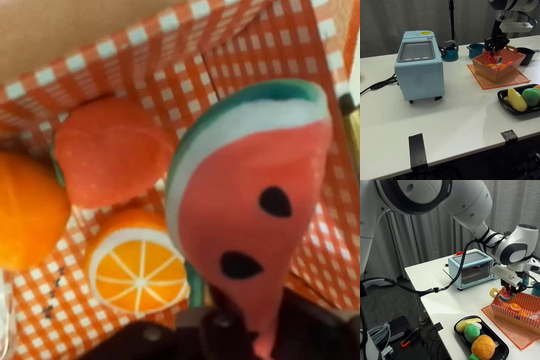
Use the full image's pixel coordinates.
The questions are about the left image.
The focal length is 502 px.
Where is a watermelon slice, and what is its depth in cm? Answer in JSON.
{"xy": [250, 196], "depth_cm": 13.1}
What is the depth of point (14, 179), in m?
0.225
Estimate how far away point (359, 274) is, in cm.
21.7
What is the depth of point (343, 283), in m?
0.235
